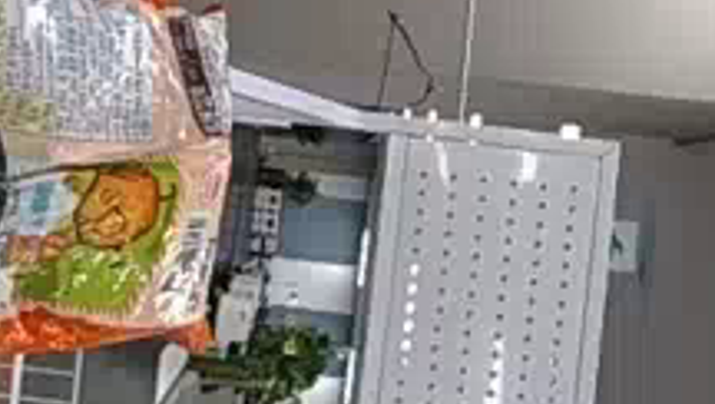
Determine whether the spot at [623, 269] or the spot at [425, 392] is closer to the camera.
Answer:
The spot at [425, 392] is nearer.
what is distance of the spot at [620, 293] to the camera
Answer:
Maybe 3.46 metres.
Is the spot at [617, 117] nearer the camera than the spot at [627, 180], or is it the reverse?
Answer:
Should be the spot at [617, 117].
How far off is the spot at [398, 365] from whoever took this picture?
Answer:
The spot at [398, 365] sits about 0.63 metres away.
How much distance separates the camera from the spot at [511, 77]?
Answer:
Somewhere near 2.29 metres.
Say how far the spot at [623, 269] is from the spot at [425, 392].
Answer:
Straight line: 3.04 metres.
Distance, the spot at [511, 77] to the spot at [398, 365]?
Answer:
They're about 1.79 metres apart.
